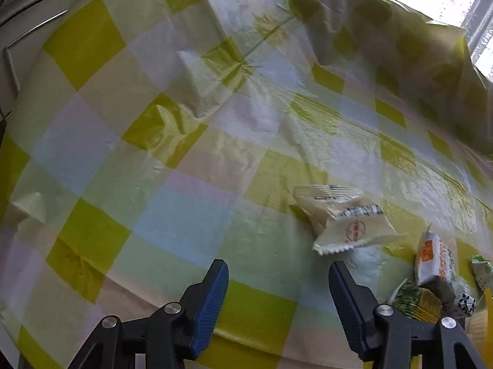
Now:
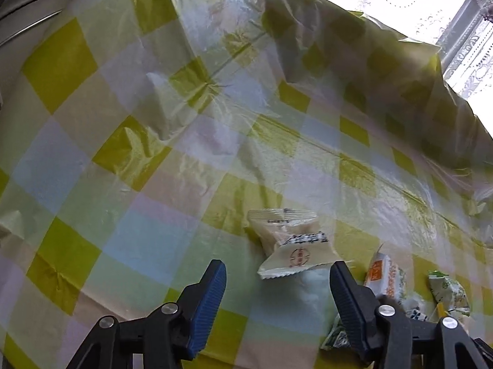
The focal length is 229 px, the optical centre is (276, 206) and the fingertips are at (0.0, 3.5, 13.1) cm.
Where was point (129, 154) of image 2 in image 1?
[162, 131]
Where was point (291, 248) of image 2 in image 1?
[347, 221]
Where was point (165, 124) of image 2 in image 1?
[199, 102]
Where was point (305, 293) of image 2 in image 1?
[357, 274]
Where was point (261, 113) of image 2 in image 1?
[297, 93]
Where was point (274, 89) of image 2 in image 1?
[307, 71]
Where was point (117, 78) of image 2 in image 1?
[147, 55]
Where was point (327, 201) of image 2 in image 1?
[372, 180]
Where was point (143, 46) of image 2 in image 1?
[173, 24]
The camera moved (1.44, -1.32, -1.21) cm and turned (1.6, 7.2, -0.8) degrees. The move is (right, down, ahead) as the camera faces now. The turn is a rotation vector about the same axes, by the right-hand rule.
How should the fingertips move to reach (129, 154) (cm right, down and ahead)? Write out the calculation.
Match in image 1: (162, 131)
Lens distortion: too large to triangulate
Depth by eye ≈ 16.2 cm
Right of the camera ≈ -12.5 cm
Down from the camera ≈ -4.4 cm
Offset = (right, down, depth) - fingertips = (-12.5, -4.4, 16.2) - (0.0, 3.5, 13.1) = (-12.5, -7.9, 3.1) cm
Between the fingers? no
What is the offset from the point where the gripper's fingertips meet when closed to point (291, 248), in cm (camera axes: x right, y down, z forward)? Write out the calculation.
Match in image 1: (347, 221)
Lens distortion: too large to triangulate
Depth by eye ≈ 14.6 cm
Right of the camera = (x - centre x) · depth / focal length = (291 - 276) · 14.6 / 229 = 1.0 cm
Down from the camera = (y - centre y) · depth / focal length = (248 - 206) · 14.6 / 229 = 2.7 cm
Offset = (right, down, depth) - fingertips = (1.0, 2.7, 14.6) - (0.0, 3.5, 13.1) = (1.0, -0.8, 1.5) cm
Between the fingers? no
